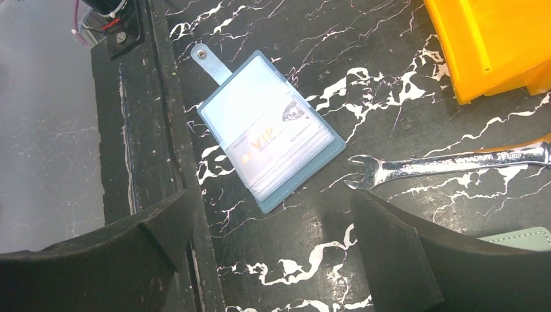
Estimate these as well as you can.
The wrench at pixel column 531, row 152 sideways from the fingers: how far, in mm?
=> right by 199 mm
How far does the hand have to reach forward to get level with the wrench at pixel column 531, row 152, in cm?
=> around 5.2 cm
